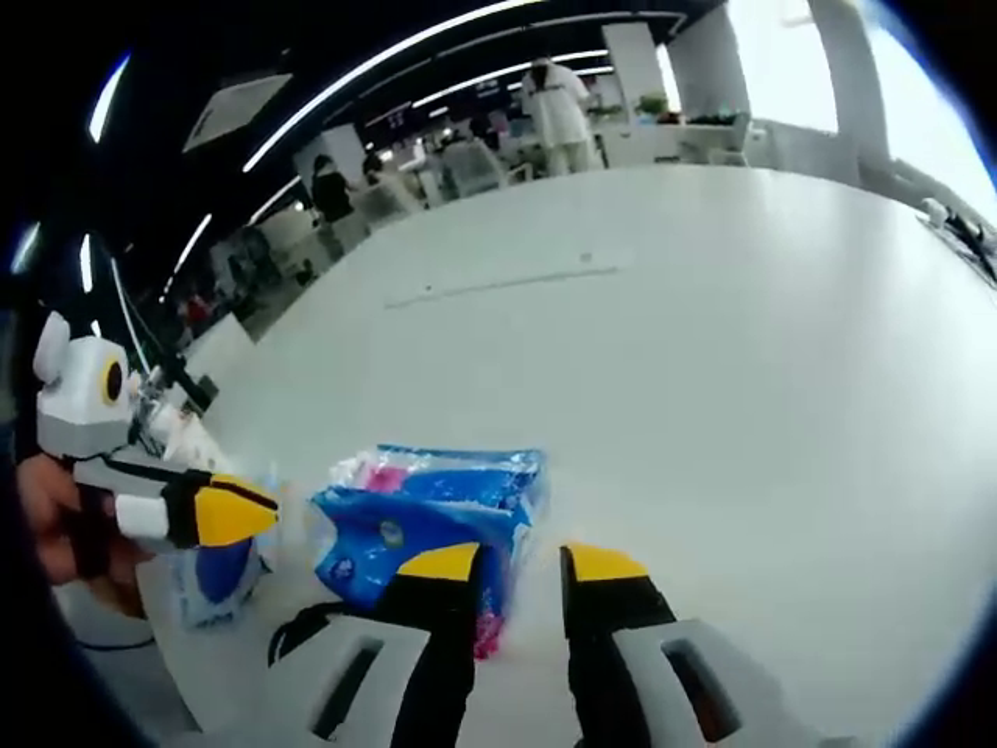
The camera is 0.159 m above the table.
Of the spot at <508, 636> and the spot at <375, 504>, the spot at <508, 636> is lower.
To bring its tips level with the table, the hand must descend 0.032 m.
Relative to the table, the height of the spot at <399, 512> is 0.032 m.
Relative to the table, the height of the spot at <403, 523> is 0.026 m.
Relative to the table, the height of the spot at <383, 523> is 0.024 m.
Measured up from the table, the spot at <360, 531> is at 0.018 m.
